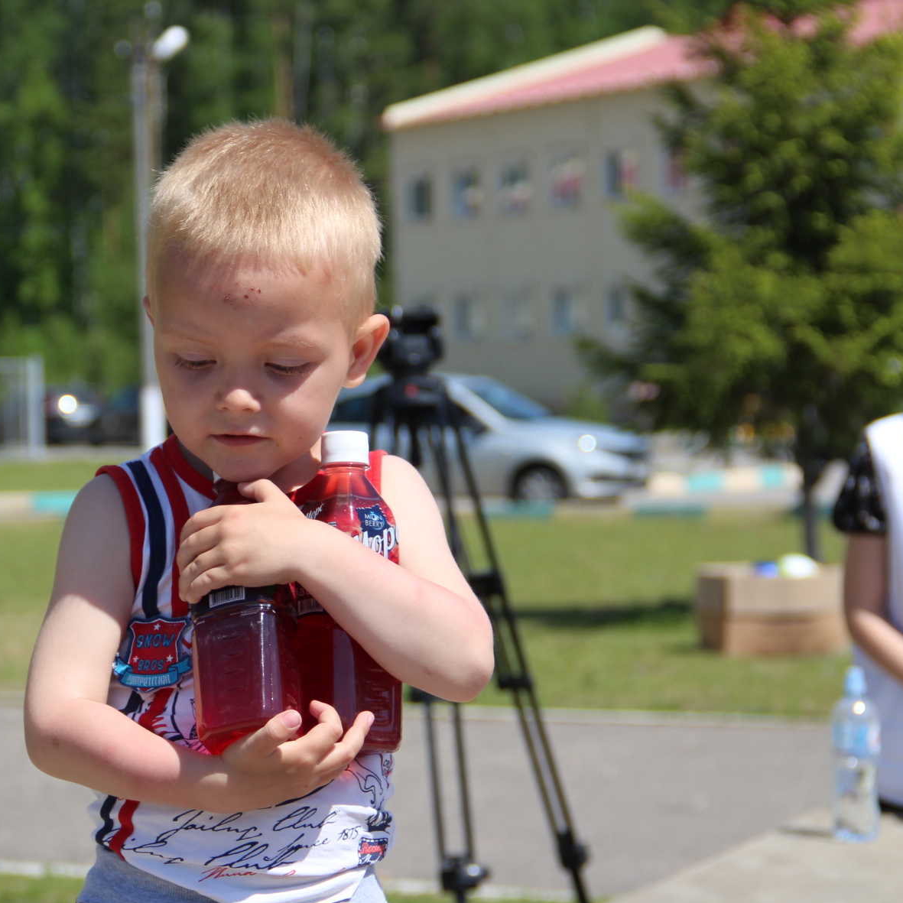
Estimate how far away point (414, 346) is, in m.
4.30
